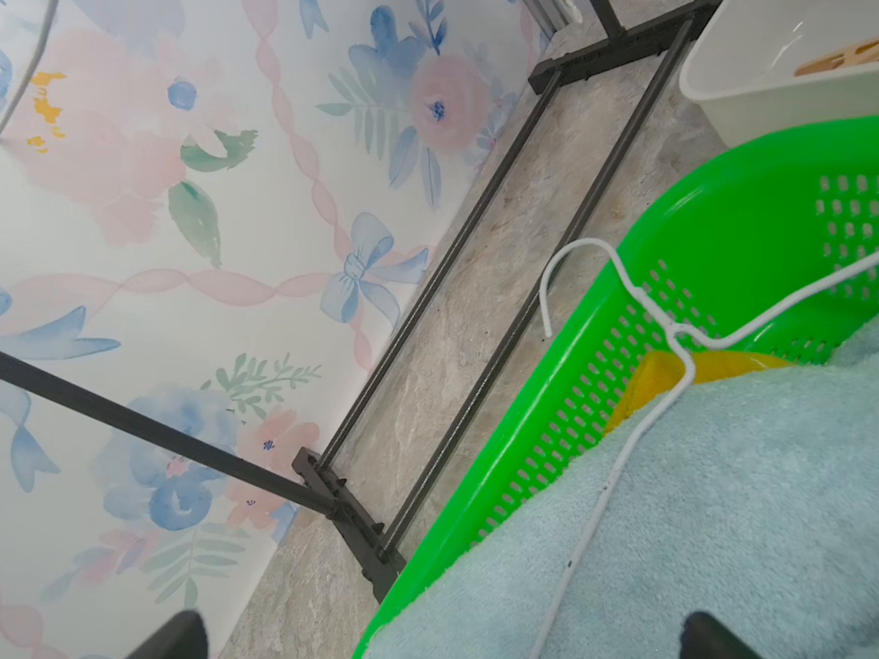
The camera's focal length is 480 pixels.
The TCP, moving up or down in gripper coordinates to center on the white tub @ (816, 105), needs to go 8 centimetres up.
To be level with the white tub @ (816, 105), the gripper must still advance 26 centimetres.
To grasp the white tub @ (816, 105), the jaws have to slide right.
